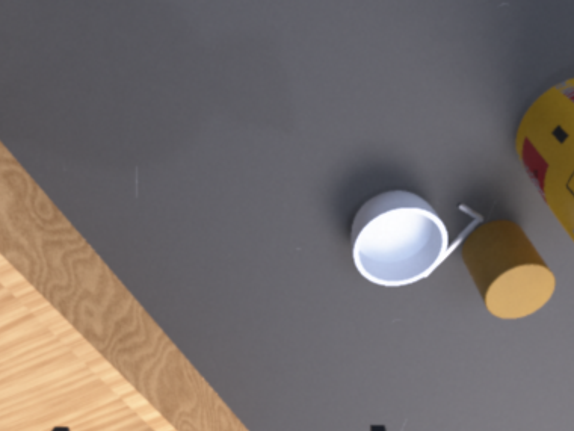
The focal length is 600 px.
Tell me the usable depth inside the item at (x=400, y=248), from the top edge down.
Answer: 0.014 m
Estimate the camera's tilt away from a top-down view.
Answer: 33°
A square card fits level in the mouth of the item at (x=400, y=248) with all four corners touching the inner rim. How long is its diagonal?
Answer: 0.040 m
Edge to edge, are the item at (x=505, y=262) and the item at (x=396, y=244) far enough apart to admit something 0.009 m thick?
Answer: yes
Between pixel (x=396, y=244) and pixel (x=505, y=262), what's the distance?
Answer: 0.052 m
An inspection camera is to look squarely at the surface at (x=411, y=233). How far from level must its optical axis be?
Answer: 90°
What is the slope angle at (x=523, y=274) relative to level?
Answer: 1°
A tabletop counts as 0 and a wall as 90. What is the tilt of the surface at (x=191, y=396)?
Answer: 90°
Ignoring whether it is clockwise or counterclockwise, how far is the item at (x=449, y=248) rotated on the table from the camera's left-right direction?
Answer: 56°
